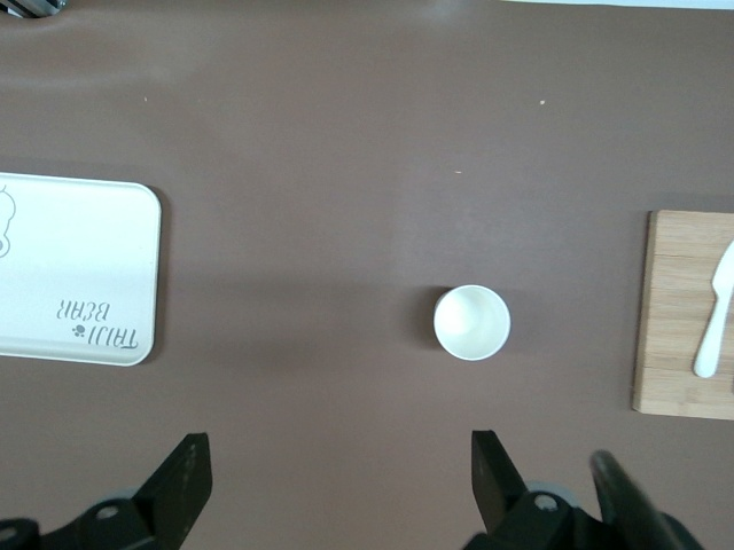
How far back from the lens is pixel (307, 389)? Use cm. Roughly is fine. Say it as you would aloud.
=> fifty-four centimetres
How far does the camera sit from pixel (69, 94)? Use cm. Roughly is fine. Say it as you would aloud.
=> fifty-three centimetres
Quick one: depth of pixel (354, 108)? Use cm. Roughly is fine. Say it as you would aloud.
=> fifty-two centimetres
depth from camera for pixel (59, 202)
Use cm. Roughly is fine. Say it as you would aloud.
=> fifty-four centimetres
